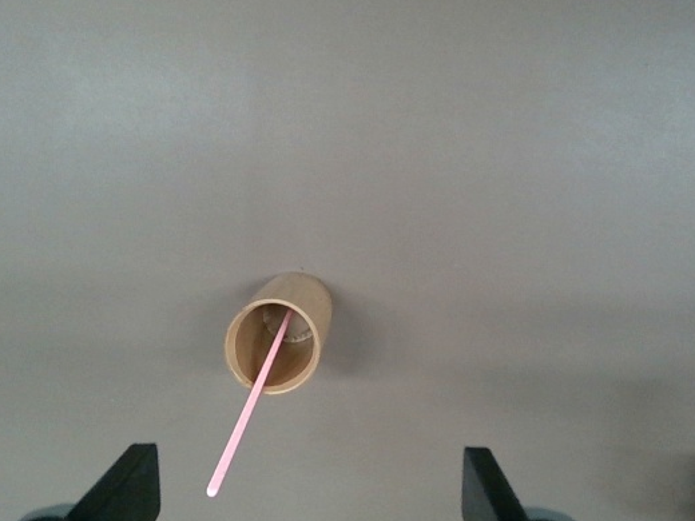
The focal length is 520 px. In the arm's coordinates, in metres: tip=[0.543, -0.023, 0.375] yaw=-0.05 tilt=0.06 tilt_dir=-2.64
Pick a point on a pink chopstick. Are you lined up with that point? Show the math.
Pink chopstick: at (235, 436)
Spot straight below the gripper: (356, 273)
Offset right in the image ≈ -0.084 m
Offset up in the image ≈ -0.091 m
Image right, in the arm's axes = (cos(yaw), sin(yaw)) = (cos(-0.05), sin(-0.05)) = (0.999, -0.050)
Image up, in the arm's axes = (-sin(yaw), cos(yaw)) = (0.050, 0.999)
Move = offset right * image right + offset up * image up = -0.084 * (0.999, -0.050) + (-0.091) * (0.050, 0.999) = (-0.088, -0.087) m
Goal = tip + move = (0.543, -0.023) + (-0.088, -0.087) = (0.455, -0.110) m
Length of the move = sqrt((-0.088)^2 + (-0.087)^2) = 0.124 m
Lined up (within 0.02 m)? 0.124 >= 0.02, so no
